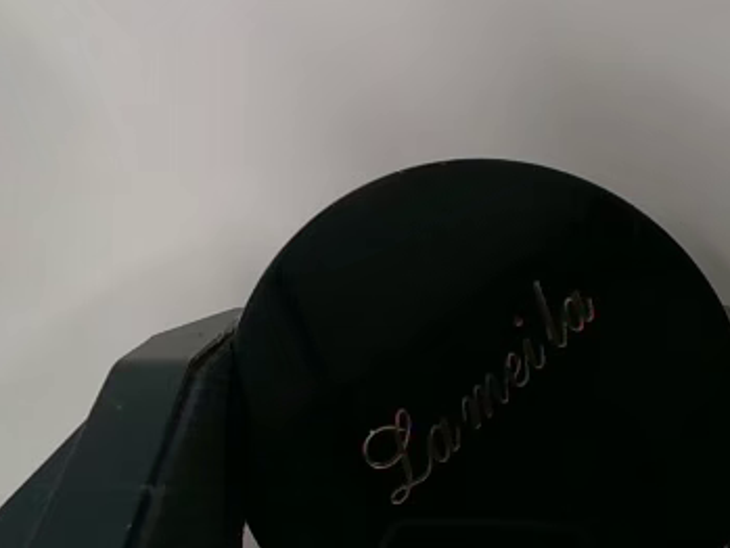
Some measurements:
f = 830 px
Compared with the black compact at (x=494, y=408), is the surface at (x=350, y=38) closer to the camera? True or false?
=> false
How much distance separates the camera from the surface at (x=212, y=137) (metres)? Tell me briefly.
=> Roughly 0.121 m from the viewpoint.
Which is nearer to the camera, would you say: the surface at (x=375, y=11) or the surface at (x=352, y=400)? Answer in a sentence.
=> The surface at (x=352, y=400) is nearer.
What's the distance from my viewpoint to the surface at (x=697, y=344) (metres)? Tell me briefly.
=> 0.078 m or so.
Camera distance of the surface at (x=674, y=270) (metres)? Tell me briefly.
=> Close to 0.080 m.
